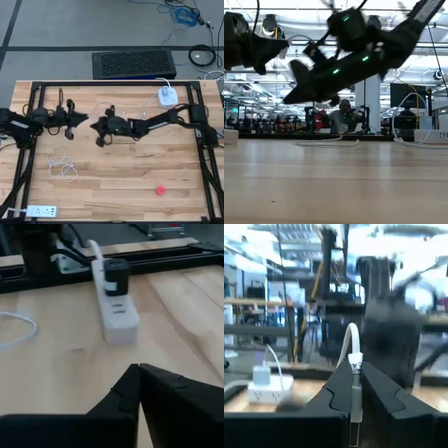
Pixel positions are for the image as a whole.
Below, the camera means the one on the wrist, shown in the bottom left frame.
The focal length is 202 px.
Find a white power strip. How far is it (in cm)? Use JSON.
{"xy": [116, 317], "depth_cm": 24.5}
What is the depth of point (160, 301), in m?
0.347
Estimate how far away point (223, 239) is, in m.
2.742
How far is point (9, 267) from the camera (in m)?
0.379
